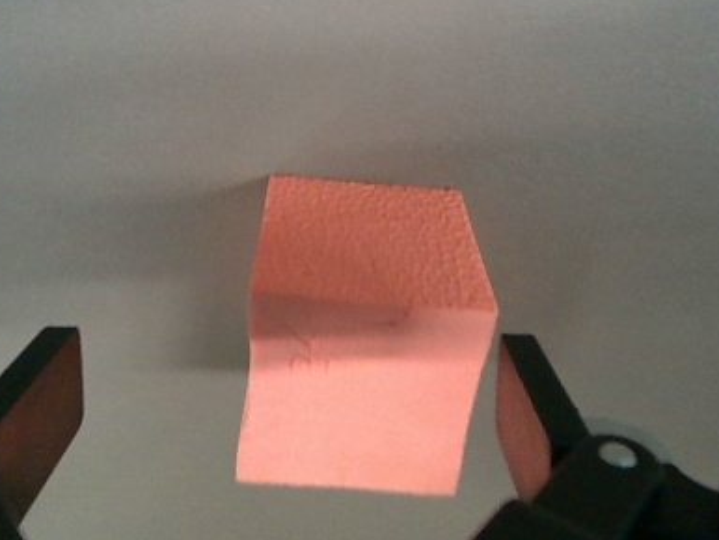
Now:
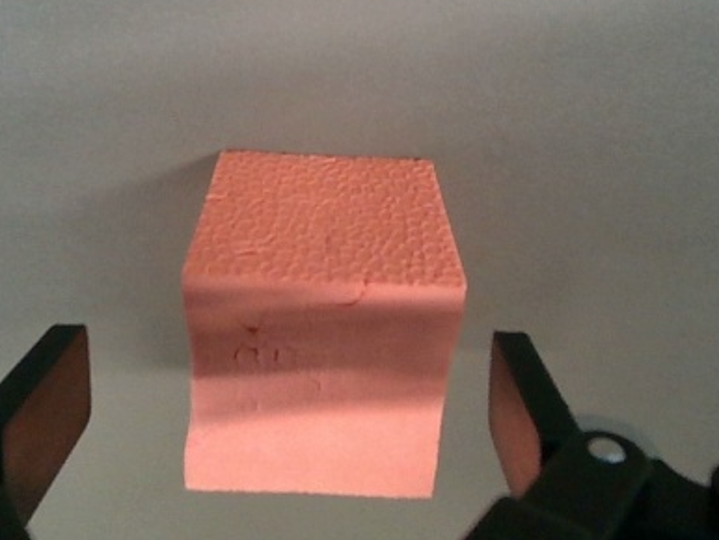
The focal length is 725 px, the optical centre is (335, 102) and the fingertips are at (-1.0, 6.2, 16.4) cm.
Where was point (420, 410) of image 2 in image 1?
[448, 416]
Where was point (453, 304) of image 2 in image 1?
[486, 326]
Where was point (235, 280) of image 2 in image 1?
[295, 298]
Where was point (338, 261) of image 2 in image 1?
[383, 284]
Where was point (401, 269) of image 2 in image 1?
[440, 293]
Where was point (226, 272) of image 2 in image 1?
[286, 291]
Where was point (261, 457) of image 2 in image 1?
[306, 454]
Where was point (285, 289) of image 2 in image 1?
[339, 308]
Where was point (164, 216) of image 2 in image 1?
[213, 231]
